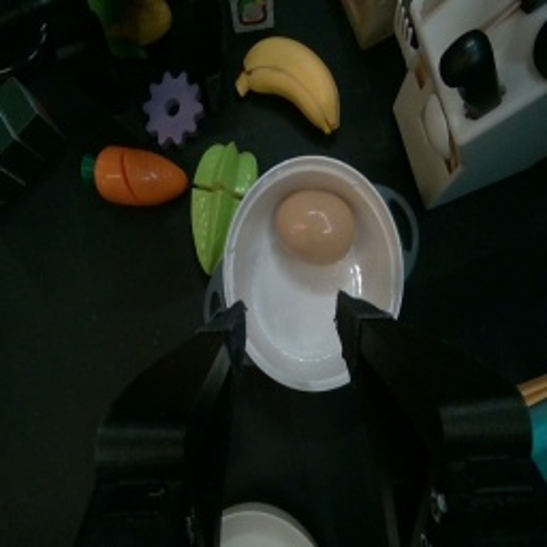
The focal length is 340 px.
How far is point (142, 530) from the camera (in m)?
0.07
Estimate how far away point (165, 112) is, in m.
0.27
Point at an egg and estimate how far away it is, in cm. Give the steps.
Position in the image: (317, 227)
Edge pixels: (276, 227), (353, 227)
Apparent size = 353 - 276 = 77 px
Physical size ≈ 5.4 cm
Depth = focal length × physical size / apparent size = 340 × 5.4 / 77 = 23.8 cm
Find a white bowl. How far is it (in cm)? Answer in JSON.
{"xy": [291, 302], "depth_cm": 25.5}
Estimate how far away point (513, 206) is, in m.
0.26
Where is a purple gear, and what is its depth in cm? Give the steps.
Position in the image: (174, 110)
Edge pixels: (144, 110), (201, 110)
Apparent size = 201 - 144 = 57 px
Physical size ≈ 4.9 cm
Depth = focal length × physical size / apparent size = 340 × 4.9 / 57 = 29.2 cm
